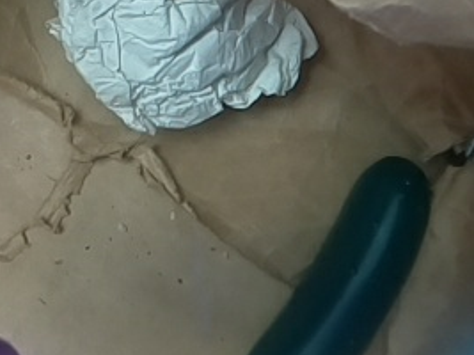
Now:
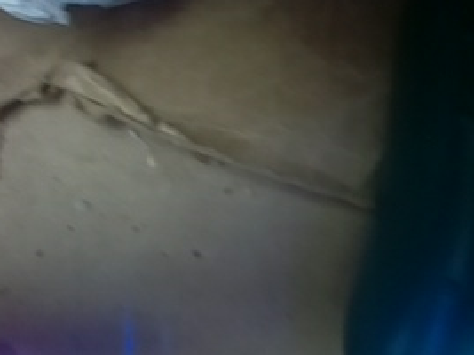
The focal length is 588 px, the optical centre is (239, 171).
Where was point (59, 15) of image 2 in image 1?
[151, 130]
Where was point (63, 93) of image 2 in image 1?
[134, 159]
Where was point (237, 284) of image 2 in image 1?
[197, 308]
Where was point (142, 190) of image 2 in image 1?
[161, 231]
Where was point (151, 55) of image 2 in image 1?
[195, 153]
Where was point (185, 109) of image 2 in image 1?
[204, 191]
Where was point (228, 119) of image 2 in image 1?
[227, 206]
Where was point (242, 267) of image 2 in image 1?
[204, 298]
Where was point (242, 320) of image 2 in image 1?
[193, 330]
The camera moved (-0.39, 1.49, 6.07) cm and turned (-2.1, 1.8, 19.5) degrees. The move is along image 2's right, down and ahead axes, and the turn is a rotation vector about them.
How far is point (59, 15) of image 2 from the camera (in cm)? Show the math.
In image 1: (151, 130)
Lens distortion: small
Without the rotation = (151, 130) rotated by (2.1, -1.8, -19.5) degrees = (120, 144)
Disparity in y = 144 - 15 = 129 px
Pixels from centre = 144 - 171 = -27 px
Depth = (focal length × move down - pixels from centre × move ahead) / disparity = (588 × 1.49 - (-27) × 6.07) / 129 = (876.12 - (-163.89)) / 129 = 1040.01 / 129 = 8.1 cm
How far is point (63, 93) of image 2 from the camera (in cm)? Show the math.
In image 1: (134, 159)
Lens distortion: small
Without the rotation = (134, 159) rotated by (2.1, -1.8, -19.5) degrees = (114, 177)
Disparity in y = 177 - 93 = 84 px
Pixels from centre = 177 - 171 = 6 px
Depth = (focal length × move down - pixels from centre × move ahead) / disparity = (588 × 1.49 - 6 × 6.07) / 84 = (876.12 - 36.42) / 84 = 839.7 / 84 = 10.0 cm
